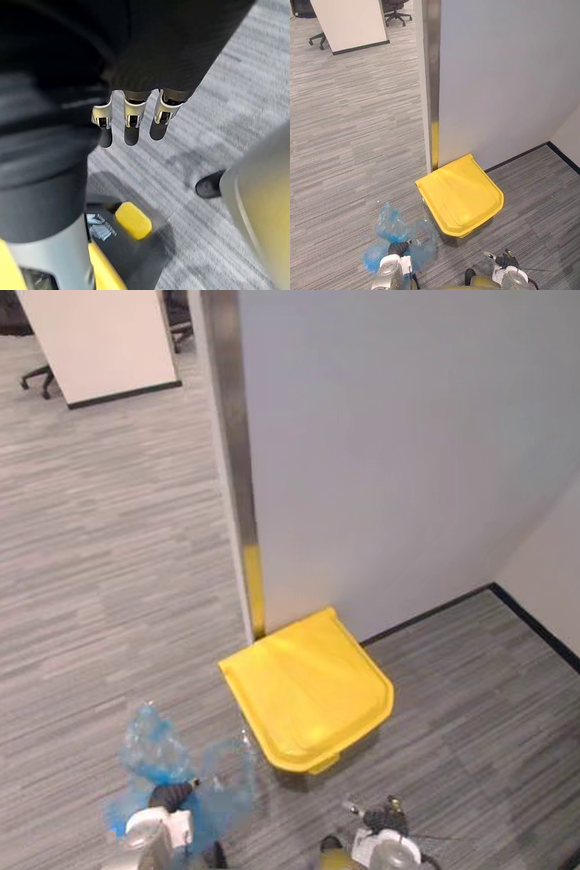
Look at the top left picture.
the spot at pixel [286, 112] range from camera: 55 centimeters.
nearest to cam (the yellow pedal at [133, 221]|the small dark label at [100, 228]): The small dark label.
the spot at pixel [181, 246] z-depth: 55 centimeters.
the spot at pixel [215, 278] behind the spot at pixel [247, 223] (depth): 38 centimeters.
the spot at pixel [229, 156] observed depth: 56 centimeters.
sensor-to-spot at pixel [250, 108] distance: 58 centimeters.
